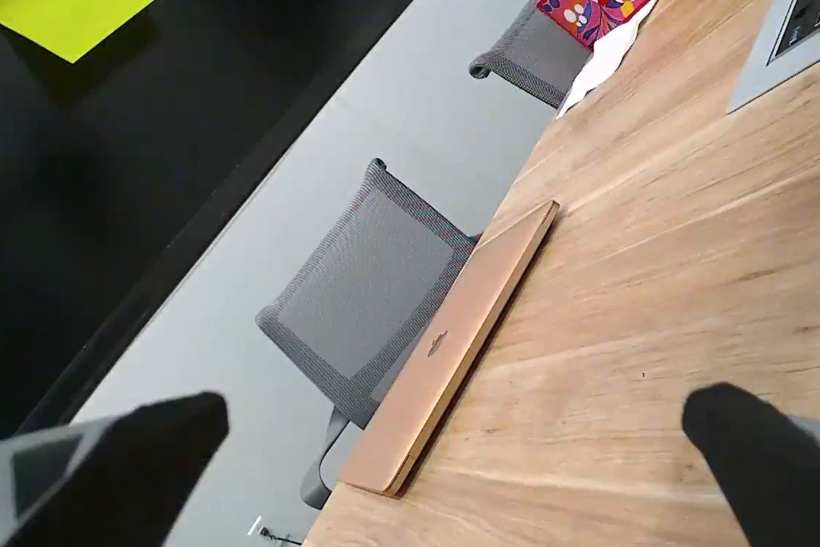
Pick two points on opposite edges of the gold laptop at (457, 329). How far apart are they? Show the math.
Real span ≈ 30.9 cm
Endpoints: (366, 489), (523, 214)
Span in the image = √((523 - 366)² + (489 - 214)²) = 317 px
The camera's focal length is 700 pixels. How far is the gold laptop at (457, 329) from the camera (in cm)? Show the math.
Depth = focal length × real span / span in the image = 700 × 30.9 / 317 = 68.2 cm
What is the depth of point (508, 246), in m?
0.697
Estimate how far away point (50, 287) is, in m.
0.289
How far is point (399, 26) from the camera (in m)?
2.590
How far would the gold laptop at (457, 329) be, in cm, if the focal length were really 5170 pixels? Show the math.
Depth = focal length × real span / span in the image = 5170 × 30.9 / 317 = 504.0 cm
